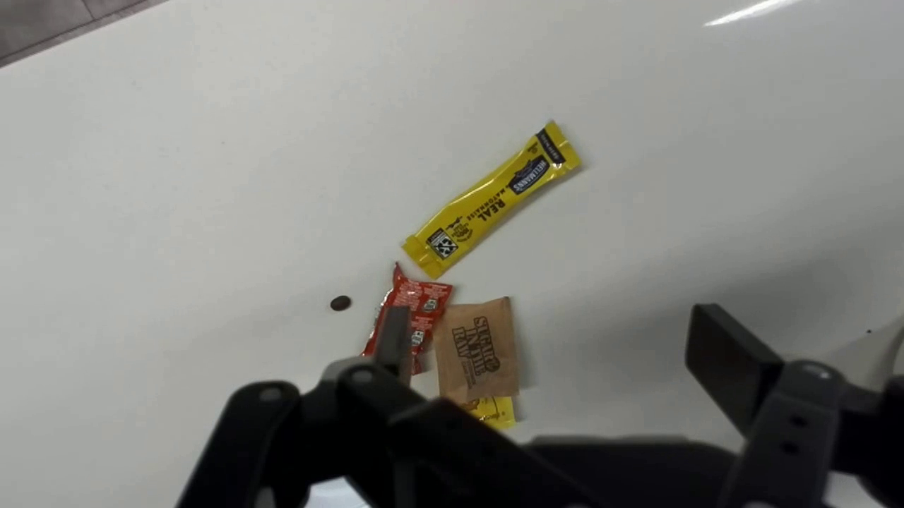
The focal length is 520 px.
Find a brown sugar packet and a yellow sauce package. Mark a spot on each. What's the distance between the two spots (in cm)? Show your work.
Brown sugar packet: at (475, 330), depth ≈ 30.6 cm
Yellow sauce package: at (456, 228), depth ≈ 28.9 cm
Gap in the image plane ≈ 6.1 cm
Depth gap = 30.6 - 28.9 = 1.7 cm
Total distance = sqrt(gap in the image plane^2 + depth gap^2) = sqrt(6.1^2 + 1.7^2) = 6.3 cm
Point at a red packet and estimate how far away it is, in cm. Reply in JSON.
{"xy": [419, 295], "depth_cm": 29.4}
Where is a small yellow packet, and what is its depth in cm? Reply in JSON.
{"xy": [491, 410], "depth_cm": 32.5}
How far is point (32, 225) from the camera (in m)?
0.272
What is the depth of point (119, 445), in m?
0.318
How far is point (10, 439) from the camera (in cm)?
30.9
